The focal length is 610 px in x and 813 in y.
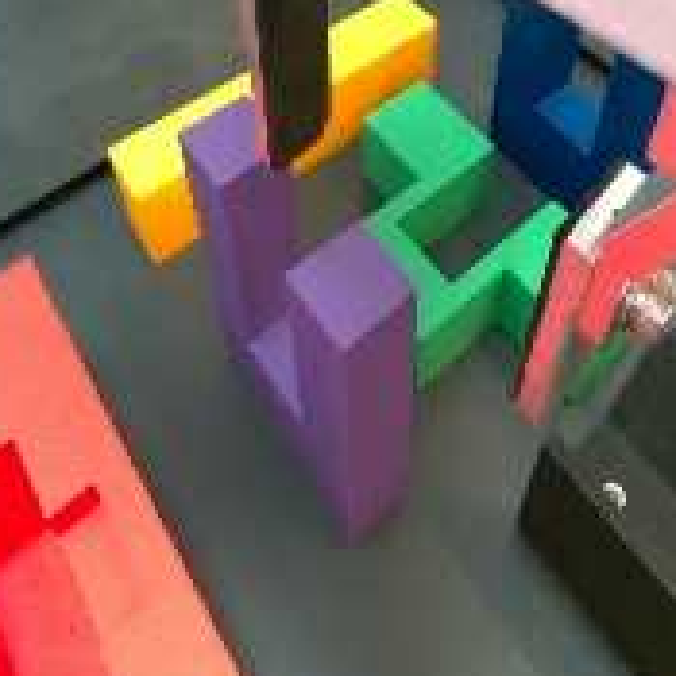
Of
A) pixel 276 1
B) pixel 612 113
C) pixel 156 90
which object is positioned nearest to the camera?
pixel 276 1

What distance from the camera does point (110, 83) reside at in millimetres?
365

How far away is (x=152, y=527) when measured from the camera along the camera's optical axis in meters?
0.200

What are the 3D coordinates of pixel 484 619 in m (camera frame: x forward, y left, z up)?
(0.233, -0.058, -0.084)

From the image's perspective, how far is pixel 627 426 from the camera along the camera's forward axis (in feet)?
0.856

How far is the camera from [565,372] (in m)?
0.130

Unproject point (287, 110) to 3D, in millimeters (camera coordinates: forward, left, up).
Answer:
(185, 15, 51)

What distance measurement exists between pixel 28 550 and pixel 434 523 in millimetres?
166

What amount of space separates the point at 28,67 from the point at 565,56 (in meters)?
0.296

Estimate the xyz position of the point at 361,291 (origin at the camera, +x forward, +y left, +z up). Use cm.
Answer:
(18.5, -0.7, 1.0)

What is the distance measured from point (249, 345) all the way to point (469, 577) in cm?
11.7

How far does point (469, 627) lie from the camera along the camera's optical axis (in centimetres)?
23.2

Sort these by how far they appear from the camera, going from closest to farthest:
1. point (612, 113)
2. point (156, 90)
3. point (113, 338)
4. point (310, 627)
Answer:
point (310, 627) < point (612, 113) < point (113, 338) < point (156, 90)

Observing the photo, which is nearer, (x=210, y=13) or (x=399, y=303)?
(x=399, y=303)

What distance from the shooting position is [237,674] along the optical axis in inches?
6.94

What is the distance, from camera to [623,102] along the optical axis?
28.1cm

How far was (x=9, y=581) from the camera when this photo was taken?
0.789ft

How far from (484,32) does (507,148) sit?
0.344ft

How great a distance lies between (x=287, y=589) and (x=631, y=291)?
0.571ft

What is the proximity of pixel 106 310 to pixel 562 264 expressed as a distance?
0.864 feet

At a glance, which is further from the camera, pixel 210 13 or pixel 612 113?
pixel 210 13

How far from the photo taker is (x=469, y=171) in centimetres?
32.2

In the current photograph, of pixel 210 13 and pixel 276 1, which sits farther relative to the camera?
pixel 210 13
